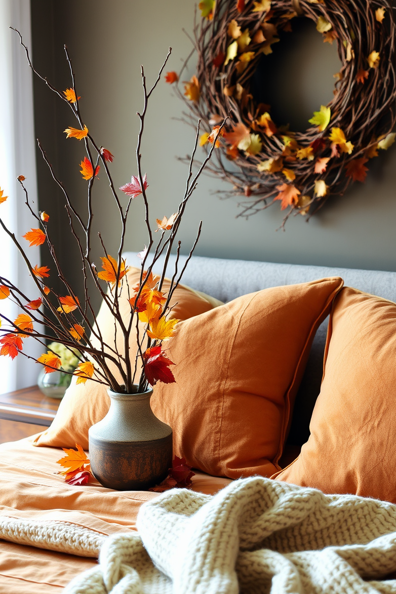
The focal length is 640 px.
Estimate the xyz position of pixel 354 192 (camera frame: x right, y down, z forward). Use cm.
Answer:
(51, -34, 208)

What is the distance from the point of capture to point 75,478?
141 cm

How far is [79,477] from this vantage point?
4.62ft

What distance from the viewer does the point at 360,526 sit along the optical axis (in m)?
1.01

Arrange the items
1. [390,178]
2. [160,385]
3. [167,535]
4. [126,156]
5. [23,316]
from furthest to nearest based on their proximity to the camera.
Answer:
[126,156] → [390,178] → [160,385] → [23,316] → [167,535]

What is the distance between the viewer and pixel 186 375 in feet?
5.13

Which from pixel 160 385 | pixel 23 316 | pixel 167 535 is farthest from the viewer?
pixel 160 385

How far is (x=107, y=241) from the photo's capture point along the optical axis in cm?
268

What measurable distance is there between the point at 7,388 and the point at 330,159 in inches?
58.9

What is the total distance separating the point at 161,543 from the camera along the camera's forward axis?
92 centimetres

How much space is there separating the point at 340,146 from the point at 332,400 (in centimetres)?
92

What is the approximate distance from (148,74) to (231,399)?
59.2 inches

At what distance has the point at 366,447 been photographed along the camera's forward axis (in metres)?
1.27

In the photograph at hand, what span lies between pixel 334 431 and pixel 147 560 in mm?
519

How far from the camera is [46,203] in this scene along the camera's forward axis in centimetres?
277

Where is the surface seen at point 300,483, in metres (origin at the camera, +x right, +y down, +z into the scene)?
(0.22, 0.39, 1.34)

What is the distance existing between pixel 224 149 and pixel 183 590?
65.6 inches

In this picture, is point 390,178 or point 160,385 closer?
point 160,385

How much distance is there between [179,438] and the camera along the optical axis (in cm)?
155

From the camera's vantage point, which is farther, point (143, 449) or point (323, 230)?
point (323, 230)

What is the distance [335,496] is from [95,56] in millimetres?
2139

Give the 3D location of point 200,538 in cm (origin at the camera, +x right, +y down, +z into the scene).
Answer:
(0, 32, 84)

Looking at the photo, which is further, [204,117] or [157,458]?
[204,117]
